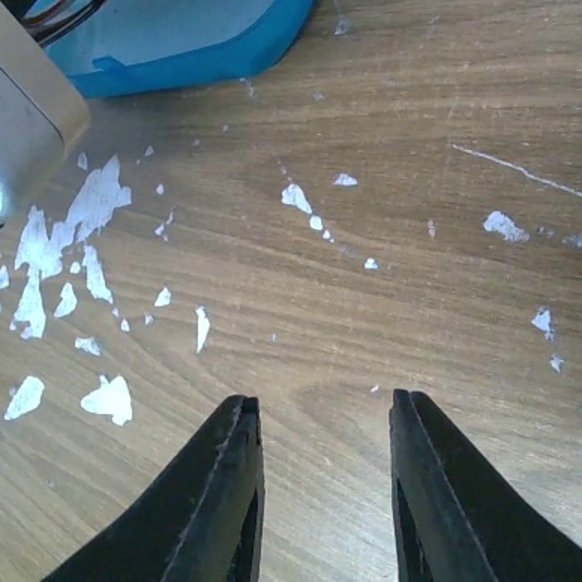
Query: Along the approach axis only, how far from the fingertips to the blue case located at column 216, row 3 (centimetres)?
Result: It's 15.3 centimetres.
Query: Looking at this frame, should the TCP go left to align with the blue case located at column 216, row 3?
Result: yes
